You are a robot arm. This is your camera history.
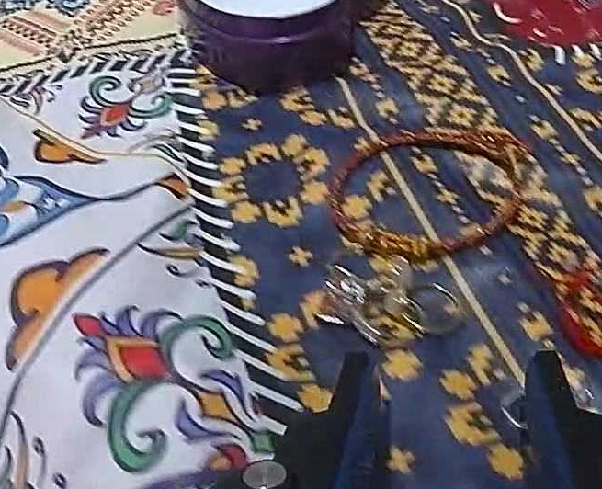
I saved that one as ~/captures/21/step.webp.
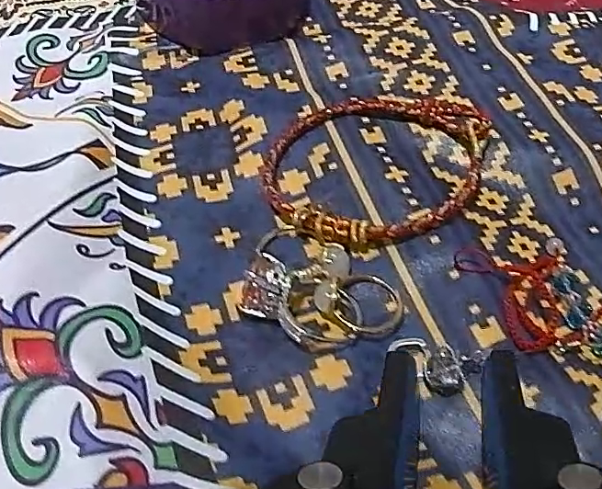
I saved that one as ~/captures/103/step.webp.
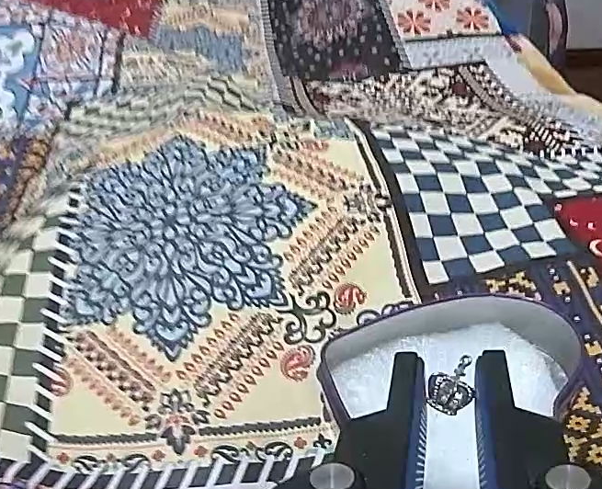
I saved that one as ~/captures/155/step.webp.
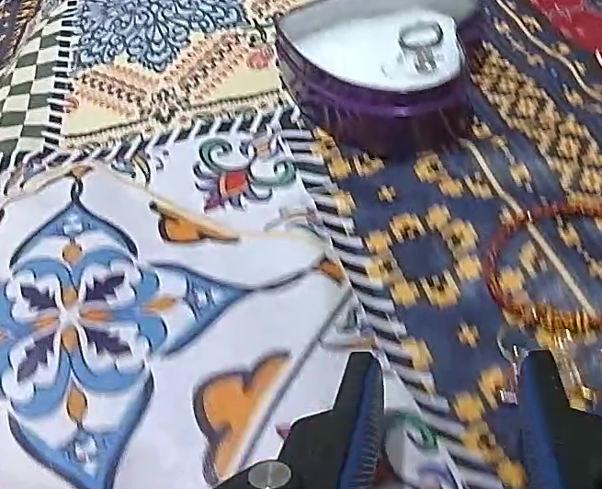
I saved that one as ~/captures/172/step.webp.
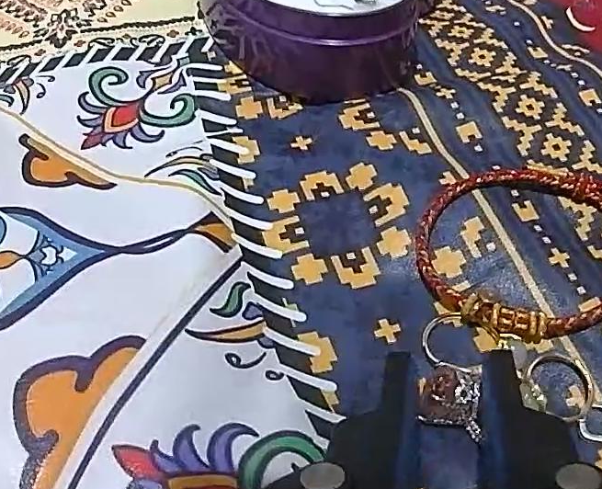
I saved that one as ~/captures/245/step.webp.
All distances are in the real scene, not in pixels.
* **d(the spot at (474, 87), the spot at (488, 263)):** 7.0 cm
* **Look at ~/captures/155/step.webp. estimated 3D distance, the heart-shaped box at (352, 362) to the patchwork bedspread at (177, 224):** 12.3 cm
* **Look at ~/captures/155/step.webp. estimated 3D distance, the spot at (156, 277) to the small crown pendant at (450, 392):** 14.6 cm
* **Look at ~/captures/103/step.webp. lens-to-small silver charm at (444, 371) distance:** 12.6 cm
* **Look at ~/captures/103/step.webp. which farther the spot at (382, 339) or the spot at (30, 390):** The spot at (382, 339)
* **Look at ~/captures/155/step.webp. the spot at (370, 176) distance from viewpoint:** 30.9 cm
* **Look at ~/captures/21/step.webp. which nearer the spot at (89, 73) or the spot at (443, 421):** The spot at (443, 421)
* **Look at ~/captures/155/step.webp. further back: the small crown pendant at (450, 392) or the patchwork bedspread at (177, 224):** The patchwork bedspread
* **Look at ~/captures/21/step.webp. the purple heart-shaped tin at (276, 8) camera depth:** 21.5 cm
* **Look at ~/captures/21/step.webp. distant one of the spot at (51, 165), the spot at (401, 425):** The spot at (51, 165)
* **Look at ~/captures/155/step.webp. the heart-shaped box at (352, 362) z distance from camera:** 20.8 cm
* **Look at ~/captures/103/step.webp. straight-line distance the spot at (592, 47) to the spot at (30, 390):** 21.4 cm
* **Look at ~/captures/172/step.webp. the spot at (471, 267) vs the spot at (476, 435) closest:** The spot at (476, 435)
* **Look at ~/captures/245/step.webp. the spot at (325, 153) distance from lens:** 17.6 cm
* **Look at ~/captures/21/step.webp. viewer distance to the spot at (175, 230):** 17.4 cm
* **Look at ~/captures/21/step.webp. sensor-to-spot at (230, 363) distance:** 14.0 cm
